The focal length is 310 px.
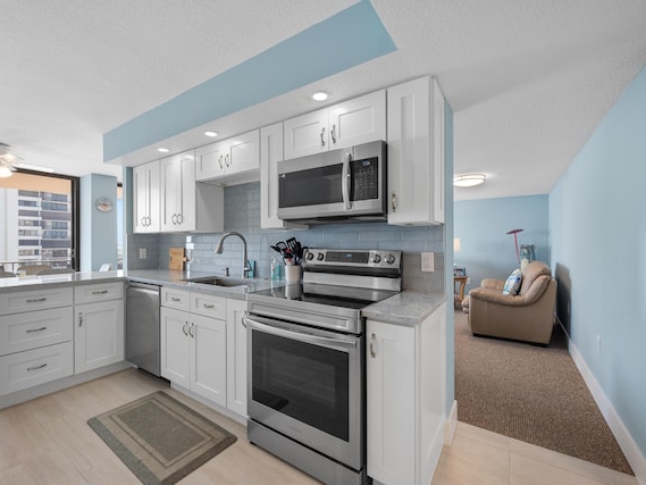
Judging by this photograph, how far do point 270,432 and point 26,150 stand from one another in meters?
4.58

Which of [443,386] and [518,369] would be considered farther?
[518,369]

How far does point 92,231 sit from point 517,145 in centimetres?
615

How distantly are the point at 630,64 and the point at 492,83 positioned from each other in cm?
67

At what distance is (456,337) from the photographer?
167 inches

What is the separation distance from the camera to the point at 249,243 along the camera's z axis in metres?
2.96

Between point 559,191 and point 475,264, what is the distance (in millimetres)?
2391

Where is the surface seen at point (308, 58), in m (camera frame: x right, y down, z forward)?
(-0.09, -1.05, 1.79)

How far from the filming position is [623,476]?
5.74 ft

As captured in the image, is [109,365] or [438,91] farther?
[109,365]

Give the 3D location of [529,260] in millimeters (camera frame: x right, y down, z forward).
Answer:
(3824, 338, 5929)

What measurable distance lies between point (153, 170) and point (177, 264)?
3.43 ft

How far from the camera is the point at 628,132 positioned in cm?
198

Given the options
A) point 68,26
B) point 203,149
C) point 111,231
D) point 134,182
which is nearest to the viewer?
point 68,26

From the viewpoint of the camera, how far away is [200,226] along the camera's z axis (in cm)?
293

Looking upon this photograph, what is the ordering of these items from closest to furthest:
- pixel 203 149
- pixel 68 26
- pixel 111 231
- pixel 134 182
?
pixel 68 26 < pixel 203 149 < pixel 134 182 < pixel 111 231

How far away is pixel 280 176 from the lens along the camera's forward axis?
2176mm

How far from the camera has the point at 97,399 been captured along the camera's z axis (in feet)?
8.00

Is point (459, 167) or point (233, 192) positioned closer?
point (233, 192)

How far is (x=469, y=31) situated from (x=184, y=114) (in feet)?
6.88

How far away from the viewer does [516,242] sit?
6427 mm

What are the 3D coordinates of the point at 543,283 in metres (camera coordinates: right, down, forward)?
(2.62, 0.49, 3.82)

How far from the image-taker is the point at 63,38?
1.83m
